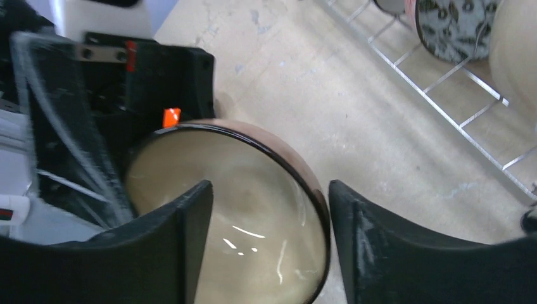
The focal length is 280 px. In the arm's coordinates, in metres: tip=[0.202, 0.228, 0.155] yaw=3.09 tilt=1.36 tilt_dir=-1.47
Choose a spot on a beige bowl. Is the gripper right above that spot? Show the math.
Beige bowl: pixel (267, 248)
Where the gripper would land: (275, 186)
Gap right in the picture ≈ -0.021 m
Gap up in the picture ≈ -0.030 m
Picture right, in the arm's axes = (cos(yaw), sin(yaw)) = (cos(3.09), sin(3.09)) = (-0.999, 0.052)
Picture up, in the arm's axes = (-sin(yaw), cos(yaw)) = (-0.052, -0.999)
Move = gap right × picture right + gap up × picture up = -0.021 × (-0.999, 0.052) + (-0.030) × (-0.052, -0.999) = (0.023, 0.029) m
Goal = tip + move = (0.202, 0.228) + (0.023, 0.029) = (0.225, 0.257) m
Distance to move = √(0.023² + 0.029²) = 0.037 m
Lined up (within 0.02 m)? 0.037 ≥ 0.02, so no
